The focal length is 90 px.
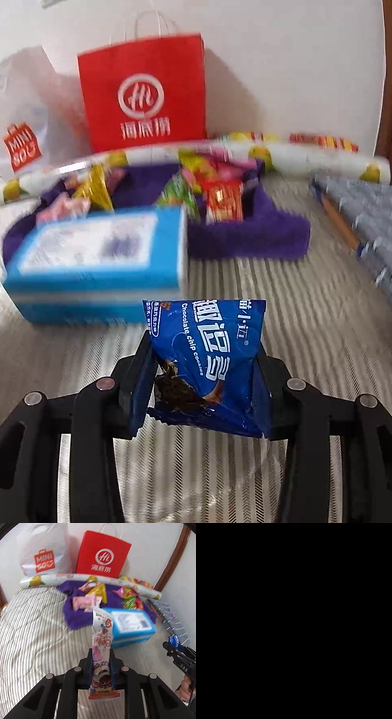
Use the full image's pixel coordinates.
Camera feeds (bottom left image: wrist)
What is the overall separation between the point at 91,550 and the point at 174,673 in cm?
58.8

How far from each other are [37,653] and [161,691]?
222 mm

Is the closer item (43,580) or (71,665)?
(71,665)

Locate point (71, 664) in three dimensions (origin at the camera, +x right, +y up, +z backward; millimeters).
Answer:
(-55, -88, -172)

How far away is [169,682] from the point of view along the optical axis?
0.178 m

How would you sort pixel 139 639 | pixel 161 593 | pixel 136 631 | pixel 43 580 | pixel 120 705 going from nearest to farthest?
pixel 120 705, pixel 136 631, pixel 139 639, pixel 43 580, pixel 161 593

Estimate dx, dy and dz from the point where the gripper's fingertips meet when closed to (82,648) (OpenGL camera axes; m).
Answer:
(-0.040, -0.019, -0.078)

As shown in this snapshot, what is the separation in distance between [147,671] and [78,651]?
0.191 metres

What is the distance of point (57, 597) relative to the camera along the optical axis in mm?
309

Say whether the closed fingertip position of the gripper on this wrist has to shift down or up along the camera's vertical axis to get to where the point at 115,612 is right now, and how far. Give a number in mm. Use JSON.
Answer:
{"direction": "up", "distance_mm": 64}

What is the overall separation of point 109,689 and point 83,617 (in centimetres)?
17.8

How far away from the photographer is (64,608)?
8.99 inches

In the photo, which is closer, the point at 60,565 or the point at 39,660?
the point at 39,660

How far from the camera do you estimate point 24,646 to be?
0.535 ft

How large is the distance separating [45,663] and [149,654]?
0.278 m

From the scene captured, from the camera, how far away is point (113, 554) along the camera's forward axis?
349 millimetres

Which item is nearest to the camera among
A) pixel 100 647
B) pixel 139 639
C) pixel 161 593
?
pixel 100 647

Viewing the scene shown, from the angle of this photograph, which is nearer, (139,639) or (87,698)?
(87,698)

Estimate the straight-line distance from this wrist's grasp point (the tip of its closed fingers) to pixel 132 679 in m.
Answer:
0.074

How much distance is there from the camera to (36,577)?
293 millimetres

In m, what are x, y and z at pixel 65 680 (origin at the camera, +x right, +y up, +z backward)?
(-0.025, -0.045, -0.056)

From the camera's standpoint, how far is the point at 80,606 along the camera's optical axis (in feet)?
0.903

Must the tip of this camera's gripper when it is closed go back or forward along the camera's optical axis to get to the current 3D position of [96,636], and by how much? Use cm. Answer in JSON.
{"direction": "back", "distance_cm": 2.4}

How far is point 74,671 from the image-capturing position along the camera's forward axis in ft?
0.228

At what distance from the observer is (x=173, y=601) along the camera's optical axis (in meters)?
0.557

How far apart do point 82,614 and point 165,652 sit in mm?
313

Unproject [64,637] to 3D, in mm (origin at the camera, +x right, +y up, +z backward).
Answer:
(-81, -39, -214)
